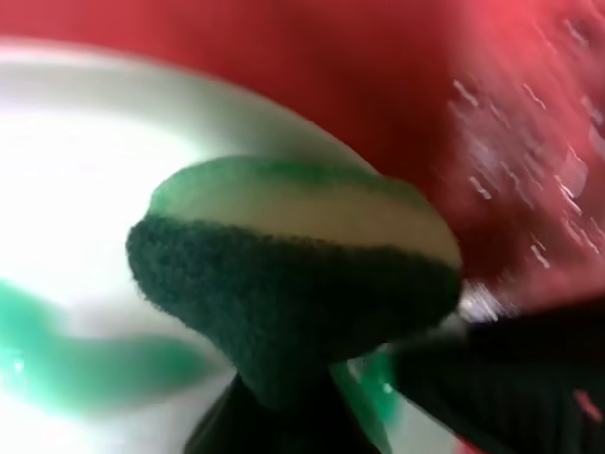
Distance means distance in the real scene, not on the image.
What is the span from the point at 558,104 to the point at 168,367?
0.135 meters

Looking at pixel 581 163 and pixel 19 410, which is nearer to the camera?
pixel 19 410

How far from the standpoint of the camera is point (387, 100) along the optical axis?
0.102 metres

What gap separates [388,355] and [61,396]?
9.0 cm

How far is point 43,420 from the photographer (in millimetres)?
100

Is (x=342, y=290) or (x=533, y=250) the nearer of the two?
(x=342, y=290)

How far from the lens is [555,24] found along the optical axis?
0.116 metres

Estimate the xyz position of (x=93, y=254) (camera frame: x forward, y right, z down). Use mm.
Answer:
(91, -47, 6)

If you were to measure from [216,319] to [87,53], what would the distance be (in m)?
0.059

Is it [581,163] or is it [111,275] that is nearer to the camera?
[111,275]

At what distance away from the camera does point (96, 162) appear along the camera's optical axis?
0.277ft

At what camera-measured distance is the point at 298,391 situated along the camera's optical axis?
7.7 cm

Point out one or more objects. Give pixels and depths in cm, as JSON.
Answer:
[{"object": "green-and-white sponge", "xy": [288, 278], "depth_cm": 7.5}, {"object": "plate", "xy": [9, 164], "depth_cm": 8.0}]

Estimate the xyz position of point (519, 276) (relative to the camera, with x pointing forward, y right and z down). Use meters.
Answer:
(0.137, 0.072, 0.016)

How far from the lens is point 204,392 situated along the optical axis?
11.1cm

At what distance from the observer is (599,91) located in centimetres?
12.9

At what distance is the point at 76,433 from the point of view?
10.4 centimetres

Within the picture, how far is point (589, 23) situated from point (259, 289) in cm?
12.4
